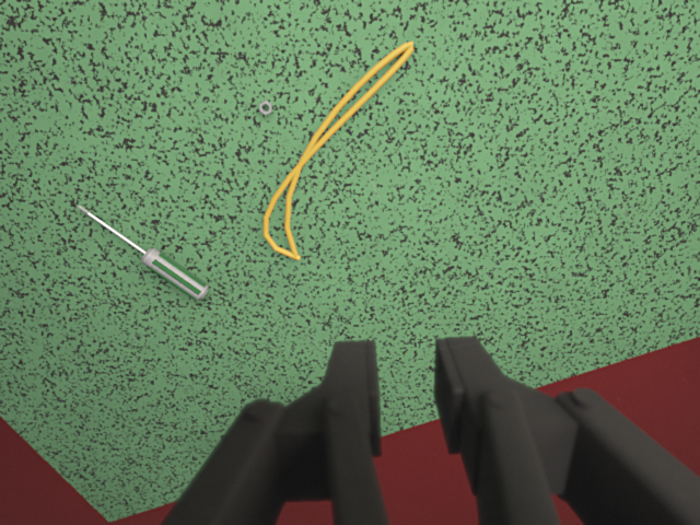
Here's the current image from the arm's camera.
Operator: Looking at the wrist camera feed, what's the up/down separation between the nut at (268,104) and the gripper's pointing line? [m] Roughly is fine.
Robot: 0.05 meters up
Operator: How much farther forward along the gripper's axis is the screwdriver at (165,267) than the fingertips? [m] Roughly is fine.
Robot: 0.27 meters
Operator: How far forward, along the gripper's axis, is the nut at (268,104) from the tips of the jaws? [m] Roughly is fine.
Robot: 0.28 meters
